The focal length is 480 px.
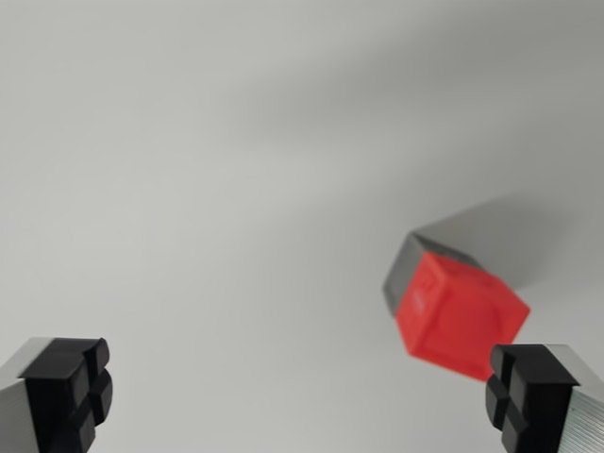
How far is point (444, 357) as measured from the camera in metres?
0.290

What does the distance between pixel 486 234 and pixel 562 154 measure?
8.1 centimetres

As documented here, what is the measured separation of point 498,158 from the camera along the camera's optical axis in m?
0.364

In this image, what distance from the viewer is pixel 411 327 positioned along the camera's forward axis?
301mm

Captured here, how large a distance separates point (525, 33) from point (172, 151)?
0.888ft

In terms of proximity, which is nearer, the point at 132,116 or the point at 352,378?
the point at 132,116

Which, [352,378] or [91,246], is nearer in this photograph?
[91,246]

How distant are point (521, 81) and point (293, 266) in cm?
22.0

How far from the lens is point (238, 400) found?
0.419 m

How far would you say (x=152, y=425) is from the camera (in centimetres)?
42.6

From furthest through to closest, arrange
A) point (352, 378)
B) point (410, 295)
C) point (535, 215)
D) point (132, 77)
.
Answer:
point (352, 378) > point (535, 215) > point (132, 77) > point (410, 295)

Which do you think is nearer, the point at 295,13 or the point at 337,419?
the point at 295,13

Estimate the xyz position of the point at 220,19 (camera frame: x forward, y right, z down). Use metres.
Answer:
(0.342, -0.063, -0.148)

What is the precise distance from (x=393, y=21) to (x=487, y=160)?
4.90 inches

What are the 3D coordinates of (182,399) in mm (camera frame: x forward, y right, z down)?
(420, -111, 150)

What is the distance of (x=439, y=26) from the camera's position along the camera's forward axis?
34.1 centimetres

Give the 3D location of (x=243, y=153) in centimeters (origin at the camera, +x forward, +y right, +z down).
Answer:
(36.6, -5.0, -5.7)

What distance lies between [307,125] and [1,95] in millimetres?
228

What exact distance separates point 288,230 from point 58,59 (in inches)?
8.23

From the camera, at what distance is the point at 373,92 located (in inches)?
13.91

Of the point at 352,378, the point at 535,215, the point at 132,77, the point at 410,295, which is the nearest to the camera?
the point at 410,295

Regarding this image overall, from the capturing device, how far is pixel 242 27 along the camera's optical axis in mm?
343

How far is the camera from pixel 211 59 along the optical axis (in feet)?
1.145
